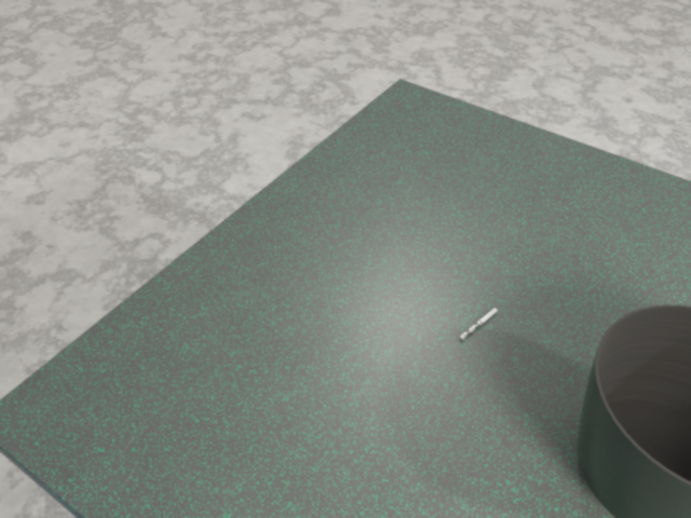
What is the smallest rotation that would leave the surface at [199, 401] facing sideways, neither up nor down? Around 90 degrees.
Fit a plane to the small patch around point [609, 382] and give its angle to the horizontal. Around 80 degrees.
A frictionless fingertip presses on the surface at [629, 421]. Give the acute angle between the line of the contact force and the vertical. Around 0 degrees.
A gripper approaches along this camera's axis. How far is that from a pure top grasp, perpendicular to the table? Around 45 degrees.
